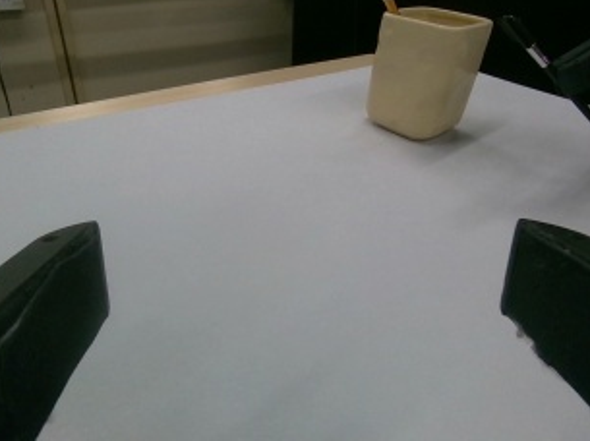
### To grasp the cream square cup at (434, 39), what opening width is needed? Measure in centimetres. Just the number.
9.5

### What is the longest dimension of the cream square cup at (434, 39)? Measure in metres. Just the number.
0.137

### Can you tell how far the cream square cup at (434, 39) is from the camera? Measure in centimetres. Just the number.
36.6

